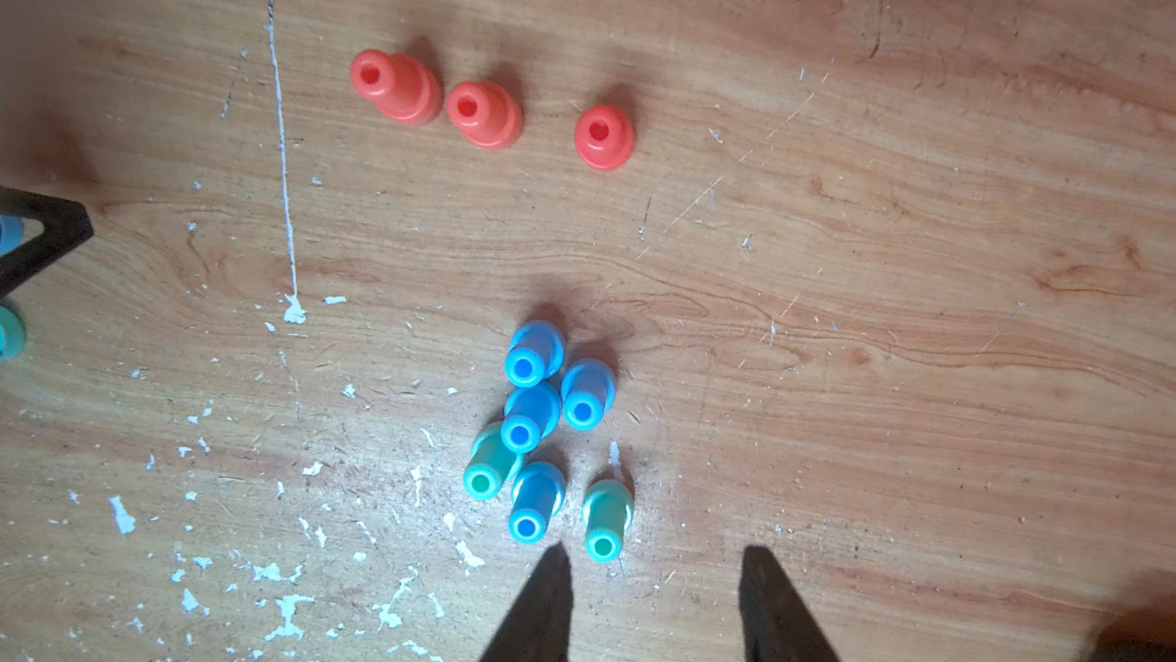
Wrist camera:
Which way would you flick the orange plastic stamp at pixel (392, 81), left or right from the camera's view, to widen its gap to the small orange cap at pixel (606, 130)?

left

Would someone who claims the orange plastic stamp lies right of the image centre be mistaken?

yes

